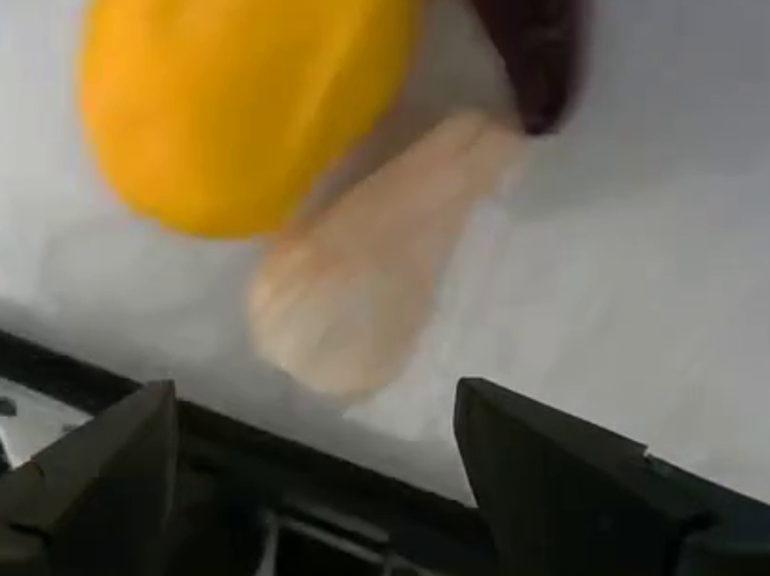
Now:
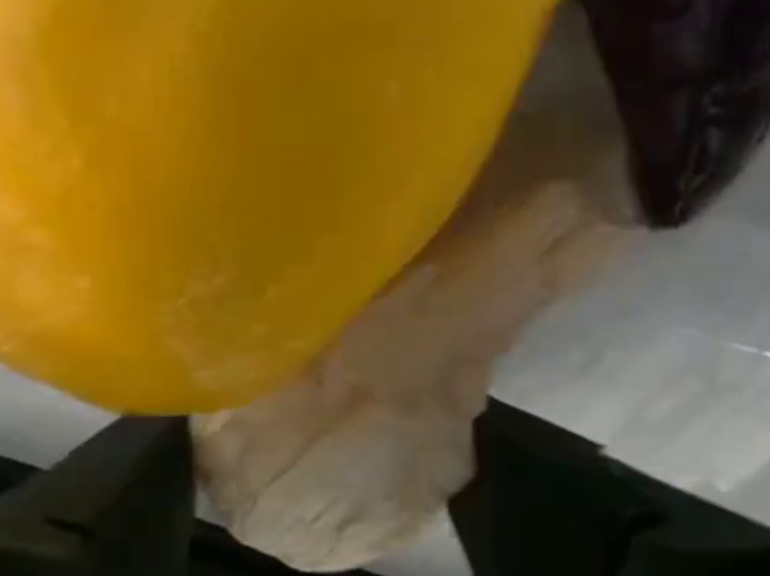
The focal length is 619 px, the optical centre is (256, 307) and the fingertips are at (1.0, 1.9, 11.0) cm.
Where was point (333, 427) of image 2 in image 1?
[322, 272]
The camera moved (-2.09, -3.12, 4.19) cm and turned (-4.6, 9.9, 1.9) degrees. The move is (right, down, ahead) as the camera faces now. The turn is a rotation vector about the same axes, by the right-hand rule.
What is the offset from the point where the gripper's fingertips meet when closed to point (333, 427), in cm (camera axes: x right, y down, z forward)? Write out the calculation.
Match in image 1: (322, 272)
Lens distortion: small
Corrected for the turn = (322, 272) rotated by (4.6, -9.9, -1.9) degrees = (213, 221)
Disparity in y = 221 − 427 = -206 px
Pixels from centre = 221 − 307 = -86 px
Depth = (focal length × move down − pixels from centre × move ahead) / disparity = (619 × (-3.12) − (-86) × 4.19) / (-206) = (-1931.28 − (-360.34)) / (-206) = -1570.94 / (-206) = 7.6 cm
Right of the camera = (x − centre x) × depth / focal length = (333 − 256) × 7.6 / 619 = 0.9 cm
Down from the camera = (y − centre y) × depth / focal length = (427 − 307) × 7.6 / 619 = 1.5 cm
From the fingertips = (right, down, depth) − fingertips = (0.9, 1.5, 7.6) − (1.0, 1.9, 11.0) = (-0.1, -0.4, -3.4) cm
Is that point where the fingertips would close? maybe
